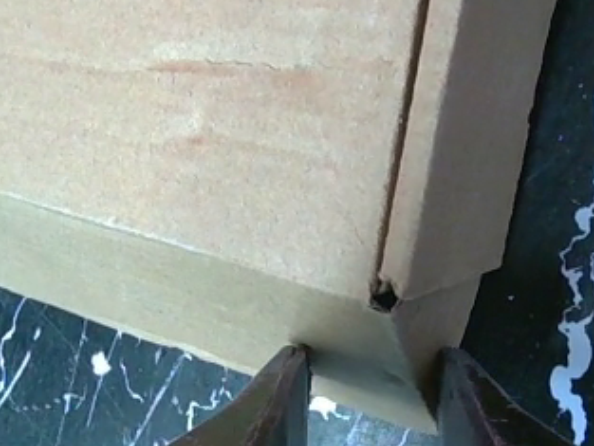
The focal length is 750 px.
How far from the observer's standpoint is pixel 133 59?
14.3 cm

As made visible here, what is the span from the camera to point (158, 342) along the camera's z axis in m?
0.19

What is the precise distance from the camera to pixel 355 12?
0.12 meters

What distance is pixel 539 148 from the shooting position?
0.15 meters

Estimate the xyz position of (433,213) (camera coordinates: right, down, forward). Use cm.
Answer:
(2.2, -0.1, 12.0)

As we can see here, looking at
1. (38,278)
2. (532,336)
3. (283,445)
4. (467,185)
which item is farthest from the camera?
(38,278)

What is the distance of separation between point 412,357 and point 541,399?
0.117ft

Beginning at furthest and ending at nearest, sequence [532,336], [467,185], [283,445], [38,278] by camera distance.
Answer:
[38,278]
[532,336]
[467,185]
[283,445]

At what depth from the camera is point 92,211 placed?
149 millimetres

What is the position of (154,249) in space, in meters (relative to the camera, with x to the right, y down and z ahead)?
(-0.027, 0.005, 0.146)

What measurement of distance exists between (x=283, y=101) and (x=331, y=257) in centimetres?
2.7

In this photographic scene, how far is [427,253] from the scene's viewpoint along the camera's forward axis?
0.12 m

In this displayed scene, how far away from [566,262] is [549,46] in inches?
1.79

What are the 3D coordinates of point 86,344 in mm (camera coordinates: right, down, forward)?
(-59, 35, 216)

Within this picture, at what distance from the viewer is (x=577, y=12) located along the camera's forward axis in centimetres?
15.0

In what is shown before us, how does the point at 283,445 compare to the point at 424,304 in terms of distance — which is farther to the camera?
the point at 424,304

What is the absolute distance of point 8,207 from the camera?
0.544 ft

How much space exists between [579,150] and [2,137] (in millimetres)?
118

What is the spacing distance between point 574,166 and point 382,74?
5.4 cm

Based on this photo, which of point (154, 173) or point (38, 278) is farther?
point (38, 278)

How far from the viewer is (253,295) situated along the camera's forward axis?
0.14m

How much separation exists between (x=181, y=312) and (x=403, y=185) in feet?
0.23

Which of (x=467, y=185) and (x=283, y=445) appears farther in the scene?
(x=467, y=185)
